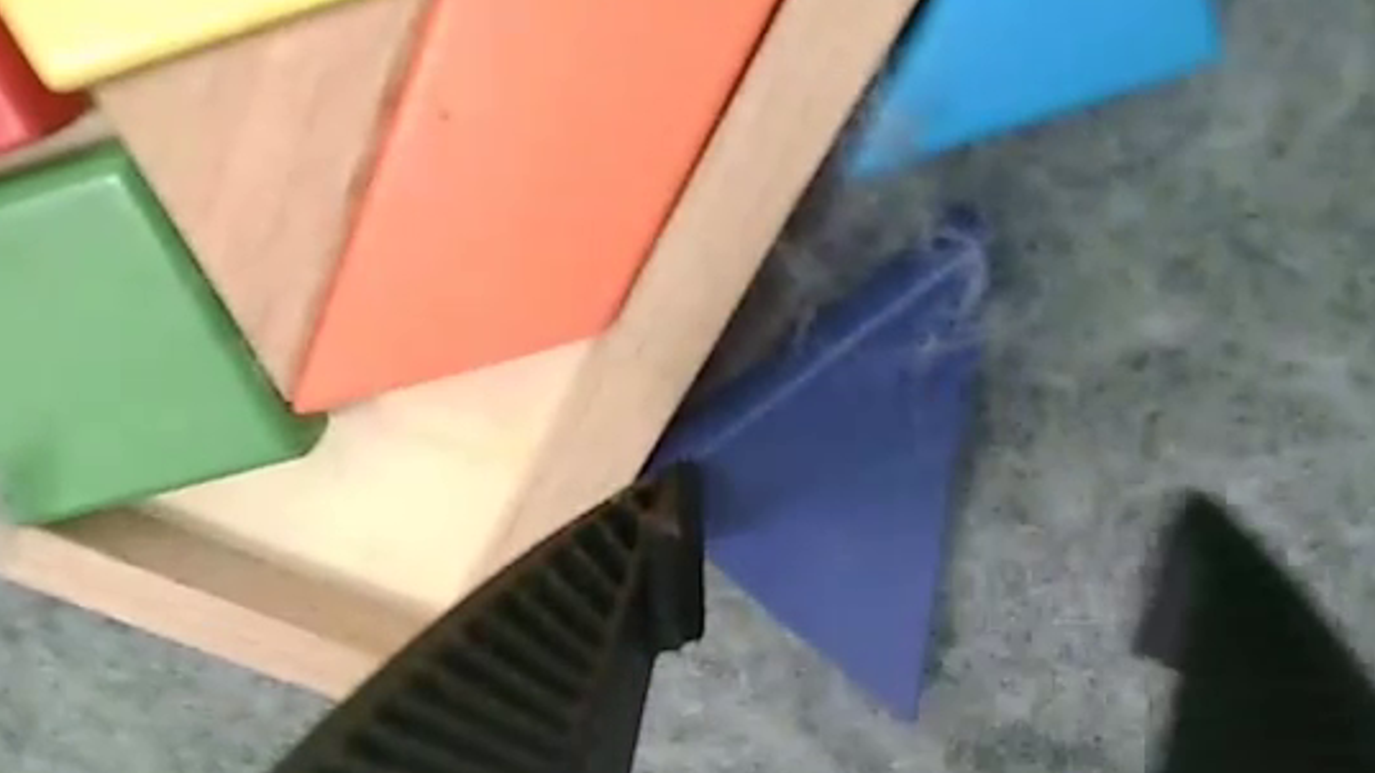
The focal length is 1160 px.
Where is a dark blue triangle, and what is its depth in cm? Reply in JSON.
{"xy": [823, 449], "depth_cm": 12.2}
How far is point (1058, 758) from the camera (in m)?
0.152
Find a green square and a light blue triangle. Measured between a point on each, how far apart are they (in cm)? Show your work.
Green square: at (113, 385), depth: about 11.6 cm
Light blue triangle: at (1069, 1), depth: about 9.8 cm
Offset across the image: about 9.6 cm
Depth offset = 11.6 - 9.8 = 1.8 cm
Total distance = sqrt(offset across the image^2 + depth offset^2) = sqrt(9.6^2 + 1.8^2) = 9.8 cm
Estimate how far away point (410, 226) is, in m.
0.108
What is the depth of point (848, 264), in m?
0.121
